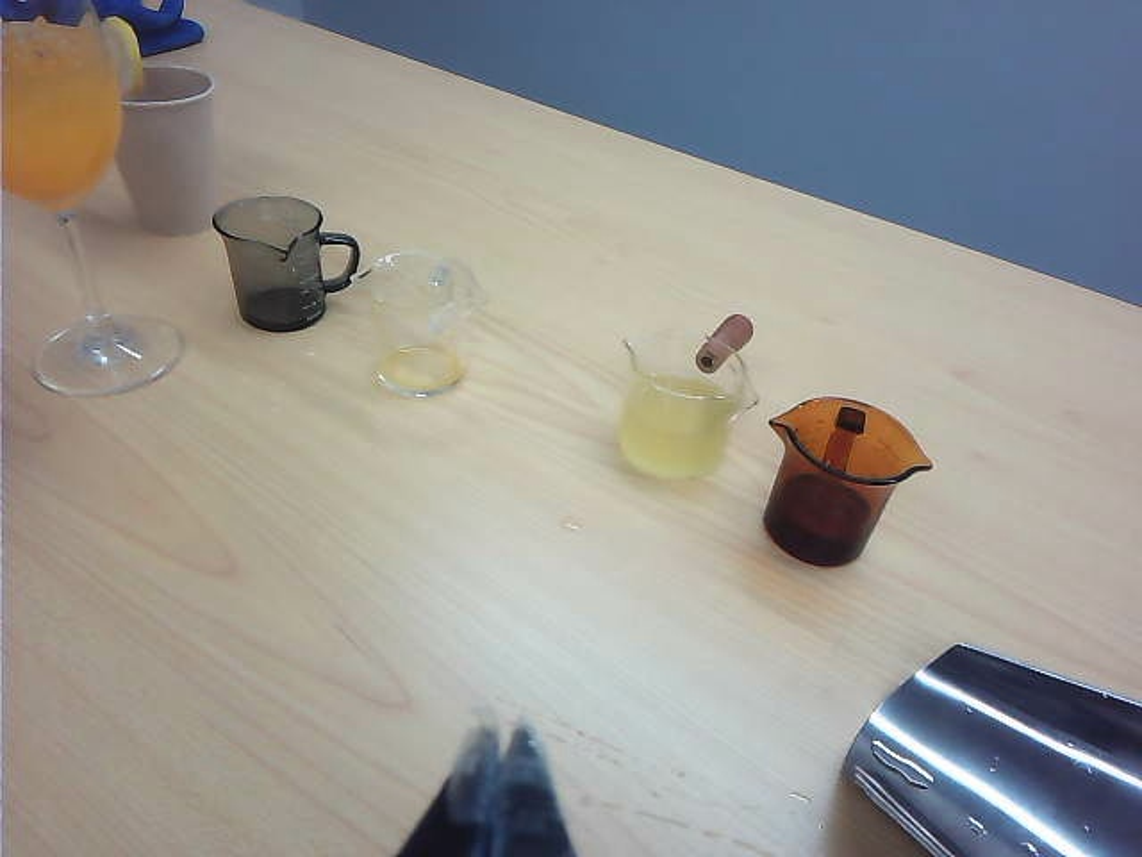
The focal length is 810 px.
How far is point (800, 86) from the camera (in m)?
0.731
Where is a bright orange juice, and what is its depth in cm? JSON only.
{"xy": [61, 84], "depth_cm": 34.5}
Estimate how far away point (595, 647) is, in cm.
34.2
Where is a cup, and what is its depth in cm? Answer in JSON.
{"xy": [165, 159], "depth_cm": 52.1}
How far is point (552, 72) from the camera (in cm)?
84.0
